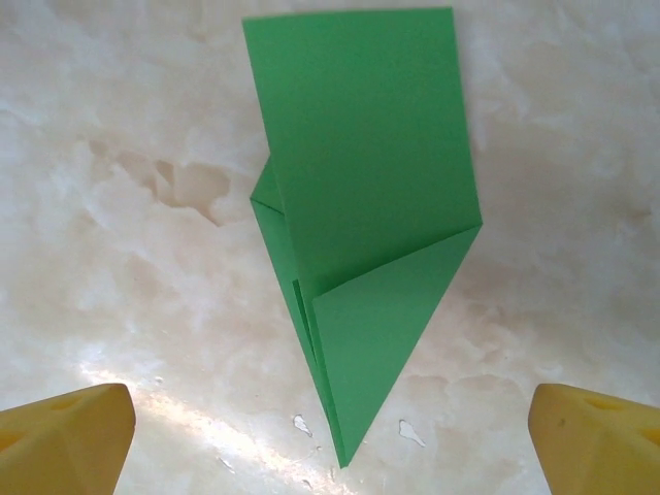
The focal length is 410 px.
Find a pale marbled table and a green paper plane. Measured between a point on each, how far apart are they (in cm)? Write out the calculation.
Pale marbled table: pixel (124, 124), depth ≈ 20.5 cm
Green paper plane: pixel (361, 227), depth ≈ 17.2 cm
Offset across the image ≈ 13.0 cm
Depth offset = 20.5 − 17.2 = 3.3 cm
Total distance = √(offset across the image² + depth offset²) = √(13.0² + 3.3²) = 13.4 cm
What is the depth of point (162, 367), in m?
0.200
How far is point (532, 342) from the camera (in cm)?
19.5
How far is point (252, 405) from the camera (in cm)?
19.8
